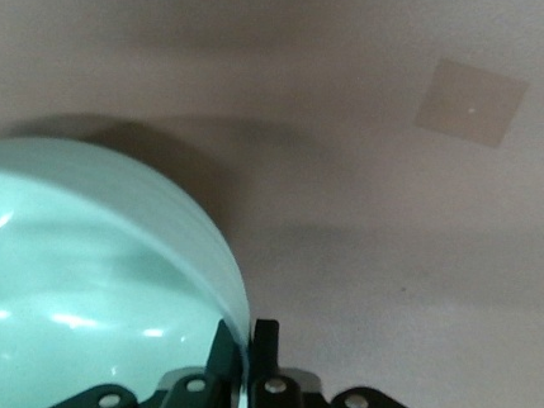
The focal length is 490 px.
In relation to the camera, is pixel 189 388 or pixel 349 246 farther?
pixel 349 246

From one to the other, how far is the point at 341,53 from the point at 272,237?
0.245 feet

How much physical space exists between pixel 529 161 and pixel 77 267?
16.9 centimetres

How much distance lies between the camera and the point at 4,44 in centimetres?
16.2

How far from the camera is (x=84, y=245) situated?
0.187 meters

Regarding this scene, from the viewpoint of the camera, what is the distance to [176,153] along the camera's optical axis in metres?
0.176

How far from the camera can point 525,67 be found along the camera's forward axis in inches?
5.74

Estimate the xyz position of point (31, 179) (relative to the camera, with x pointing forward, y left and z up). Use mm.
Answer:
(123, 60, 6)

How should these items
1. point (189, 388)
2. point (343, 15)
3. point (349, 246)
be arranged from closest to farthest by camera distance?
point (189, 388), point (343, 15), point (349, 246)

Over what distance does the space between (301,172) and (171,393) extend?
85 mm

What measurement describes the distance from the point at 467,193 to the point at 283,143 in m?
0.067

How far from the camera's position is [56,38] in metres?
0.159

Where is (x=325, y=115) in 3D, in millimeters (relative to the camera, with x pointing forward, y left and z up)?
(162, -18, 29)

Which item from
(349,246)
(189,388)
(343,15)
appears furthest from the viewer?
(349,246)

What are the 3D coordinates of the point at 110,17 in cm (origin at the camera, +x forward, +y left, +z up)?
(15.3, 5.1, 6.0)

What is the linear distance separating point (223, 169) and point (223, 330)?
57 mm

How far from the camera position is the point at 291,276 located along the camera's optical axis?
198mm

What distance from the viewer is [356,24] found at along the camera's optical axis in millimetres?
145

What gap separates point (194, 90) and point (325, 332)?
0.115 meters

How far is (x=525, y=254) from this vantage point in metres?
0.180

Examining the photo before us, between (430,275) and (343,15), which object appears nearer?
(343,15)

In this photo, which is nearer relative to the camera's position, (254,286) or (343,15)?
(343,15)

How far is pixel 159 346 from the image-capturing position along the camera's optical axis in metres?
0.201
